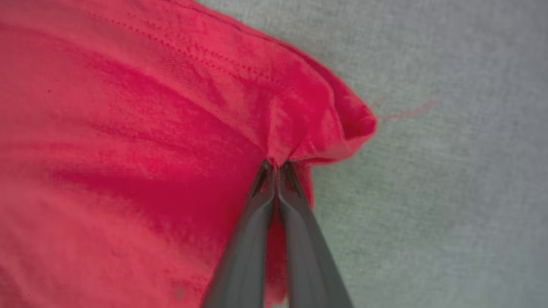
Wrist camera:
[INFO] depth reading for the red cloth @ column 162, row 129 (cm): 9.8
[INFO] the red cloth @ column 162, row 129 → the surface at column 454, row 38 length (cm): 14.2
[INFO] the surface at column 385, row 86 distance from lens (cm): 9.7
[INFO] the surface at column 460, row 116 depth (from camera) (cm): 10.3
